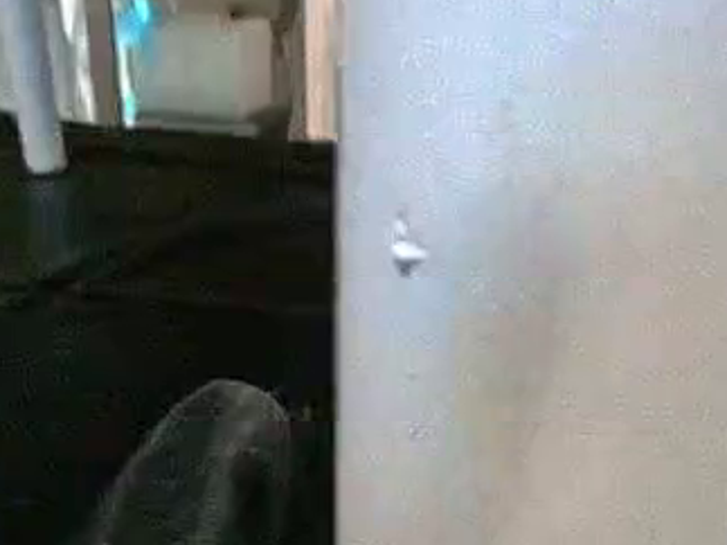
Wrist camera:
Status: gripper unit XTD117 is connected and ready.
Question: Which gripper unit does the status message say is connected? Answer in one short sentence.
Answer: The connected gripper unit is XTD117.

Question: i need the depth for the spot at [613, 323]
[millimeters] Roughly is fine.
Answer: 62mm

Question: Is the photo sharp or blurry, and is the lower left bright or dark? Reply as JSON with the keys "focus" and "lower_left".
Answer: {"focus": "blurry", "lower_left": "dark"}

Question: Which is closer to the camera if you compare the spot at [46, 532] and the point at [579, 372]?
Answer: The point at [579, 372]

Question: Checking: how far is the spot at [525, 374] from my camera right now? [millimeters] Roughly is fine.
Answer: 63mm

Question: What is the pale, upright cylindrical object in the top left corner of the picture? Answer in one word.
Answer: Pole

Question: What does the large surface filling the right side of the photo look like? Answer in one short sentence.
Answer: It is a plain, pale greyish surface with a small chip or mark on it.

